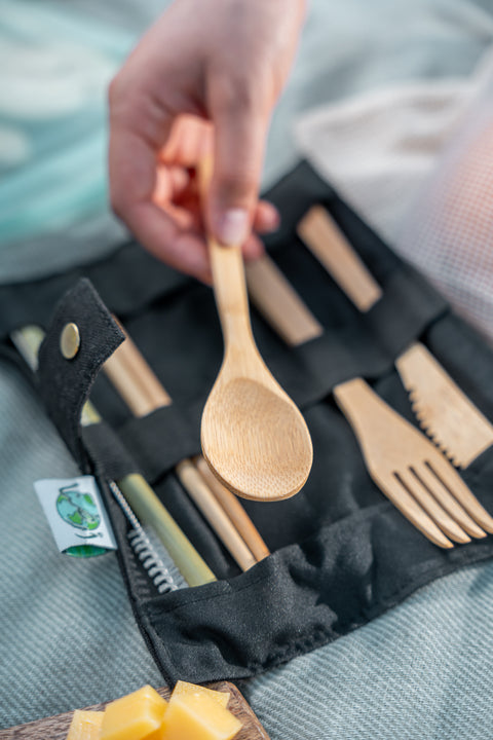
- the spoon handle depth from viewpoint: 16.6 in.
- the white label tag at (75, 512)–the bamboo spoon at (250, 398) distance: 3.0 in.
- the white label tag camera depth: 13.9 in.
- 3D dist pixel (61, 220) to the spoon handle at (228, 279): 5.2 in.
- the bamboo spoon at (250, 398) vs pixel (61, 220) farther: Pixel (61, 220).
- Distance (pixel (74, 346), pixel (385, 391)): 5.4 in.
